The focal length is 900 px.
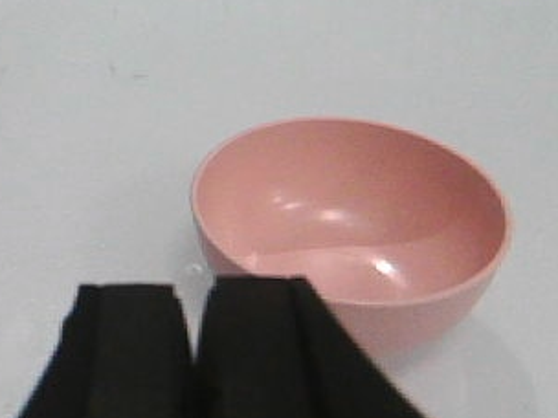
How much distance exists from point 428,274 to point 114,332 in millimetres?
341

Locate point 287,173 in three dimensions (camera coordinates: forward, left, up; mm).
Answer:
(441, -4, 17)

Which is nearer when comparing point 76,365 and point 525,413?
point 76,365

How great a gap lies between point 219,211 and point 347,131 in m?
0.077

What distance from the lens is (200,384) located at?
104 mm

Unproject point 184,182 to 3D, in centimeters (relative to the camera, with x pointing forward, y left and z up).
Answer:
(49.9, 5.2, 1.4)

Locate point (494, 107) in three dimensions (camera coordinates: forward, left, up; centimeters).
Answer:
(59.4, -13.6, 6.6)

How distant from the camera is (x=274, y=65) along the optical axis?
62.1 centimetres

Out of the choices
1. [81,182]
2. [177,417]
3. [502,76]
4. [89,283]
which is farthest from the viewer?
[502,76]

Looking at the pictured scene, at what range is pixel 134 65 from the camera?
1.989 ft

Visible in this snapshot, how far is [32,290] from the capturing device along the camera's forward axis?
16.46 inches

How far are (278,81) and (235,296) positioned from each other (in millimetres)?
497

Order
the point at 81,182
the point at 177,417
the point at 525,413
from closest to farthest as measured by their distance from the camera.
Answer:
the point at 177,417, the point at 525,413, the point at 81,182

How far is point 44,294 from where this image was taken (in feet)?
1.371

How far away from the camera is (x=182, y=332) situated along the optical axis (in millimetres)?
107

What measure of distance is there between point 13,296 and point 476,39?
406 mm

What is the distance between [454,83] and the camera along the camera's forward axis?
2.021ft

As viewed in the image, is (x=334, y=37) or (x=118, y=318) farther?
(x=334, y=37)

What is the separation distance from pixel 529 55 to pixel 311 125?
0.892ft

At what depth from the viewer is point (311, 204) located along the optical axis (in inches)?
17.58

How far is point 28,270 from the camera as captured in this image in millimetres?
429

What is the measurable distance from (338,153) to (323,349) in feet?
1.156

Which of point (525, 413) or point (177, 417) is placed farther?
point (525, 413)
